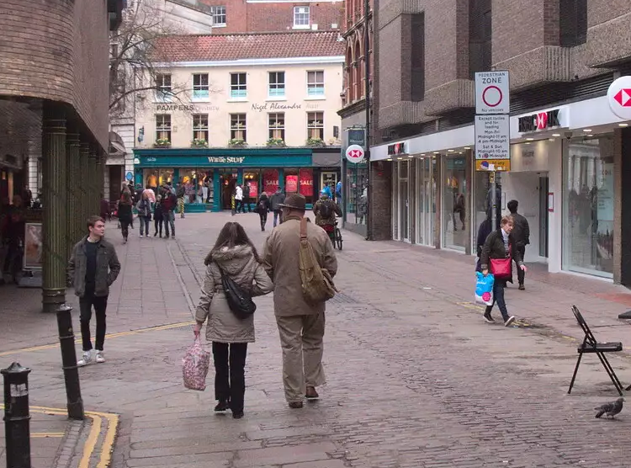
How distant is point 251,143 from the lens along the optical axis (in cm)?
6428

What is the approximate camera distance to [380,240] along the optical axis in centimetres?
4002

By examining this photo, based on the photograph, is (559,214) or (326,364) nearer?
(326,364)

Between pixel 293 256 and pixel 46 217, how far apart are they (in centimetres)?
917

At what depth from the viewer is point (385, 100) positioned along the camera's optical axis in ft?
120

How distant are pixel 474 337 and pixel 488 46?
14.6 m

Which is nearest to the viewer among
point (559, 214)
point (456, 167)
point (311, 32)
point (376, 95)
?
point (559, 214)

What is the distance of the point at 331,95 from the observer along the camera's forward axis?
206 ft

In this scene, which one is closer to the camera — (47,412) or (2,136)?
(47,412)

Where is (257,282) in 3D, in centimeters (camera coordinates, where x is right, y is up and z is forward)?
(-48, -41, 889)

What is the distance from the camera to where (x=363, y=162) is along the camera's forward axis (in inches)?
1737

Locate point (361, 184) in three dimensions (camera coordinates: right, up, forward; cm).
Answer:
(219, 233, 4836)

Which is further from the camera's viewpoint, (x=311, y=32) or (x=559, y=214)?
(x=311, y=32)

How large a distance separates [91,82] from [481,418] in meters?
16.7

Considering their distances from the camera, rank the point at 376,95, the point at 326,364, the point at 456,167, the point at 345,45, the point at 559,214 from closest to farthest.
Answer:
the point at 326,364, the point at 559,214, the point at 456,167, the point at 376,95, the point at 345,45

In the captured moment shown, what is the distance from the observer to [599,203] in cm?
2149

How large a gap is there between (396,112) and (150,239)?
10883 mm

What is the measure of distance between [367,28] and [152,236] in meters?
11.9

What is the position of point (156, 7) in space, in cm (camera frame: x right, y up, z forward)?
(-957, 1374, 6300)

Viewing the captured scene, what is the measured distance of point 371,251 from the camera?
33941mm

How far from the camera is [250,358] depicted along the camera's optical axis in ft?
41.2

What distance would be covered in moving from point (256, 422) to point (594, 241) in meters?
14.7

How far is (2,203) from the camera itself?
31.5 metres
